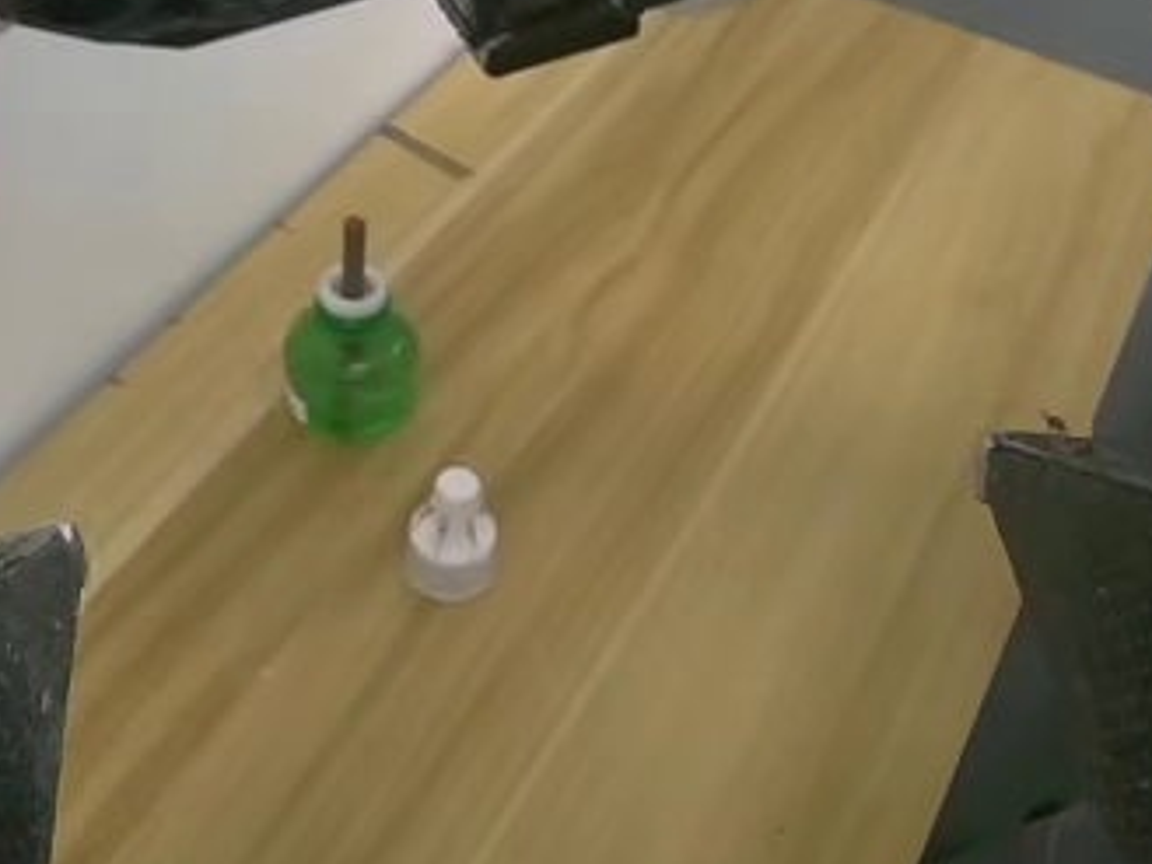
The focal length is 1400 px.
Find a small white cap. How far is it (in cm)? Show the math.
Position in the image: (453, 533)
Endpoints: (447, 603), (457, 467)
Span in the image = sqrt((457 - 447)**2 + (603 - 467)**2) = 136 px
Physical span ~ 3.8 cm
Depth = focal length * physical span / span in the image = 1400 * 3.8 / 136 = 39.1 cm
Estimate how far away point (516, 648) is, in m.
0.38
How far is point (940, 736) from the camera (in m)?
0.37
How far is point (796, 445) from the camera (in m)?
0.43
